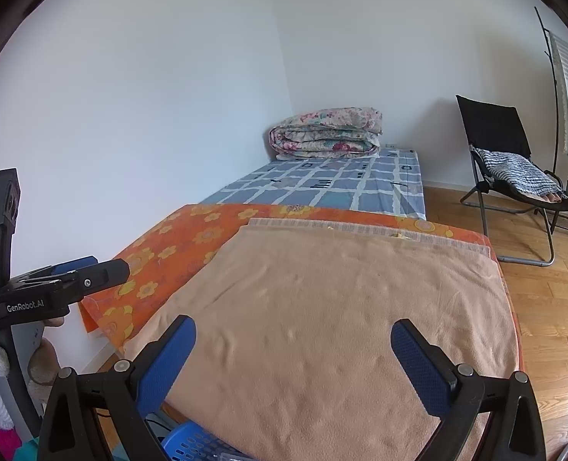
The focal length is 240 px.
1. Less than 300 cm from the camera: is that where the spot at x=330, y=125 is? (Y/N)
Y.
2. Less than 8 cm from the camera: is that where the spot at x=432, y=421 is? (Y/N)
N.
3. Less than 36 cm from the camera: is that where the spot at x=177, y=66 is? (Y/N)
N.
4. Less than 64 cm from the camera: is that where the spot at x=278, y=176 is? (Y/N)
N.
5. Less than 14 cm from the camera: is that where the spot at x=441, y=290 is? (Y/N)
N.
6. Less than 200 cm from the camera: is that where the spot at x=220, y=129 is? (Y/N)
Y.
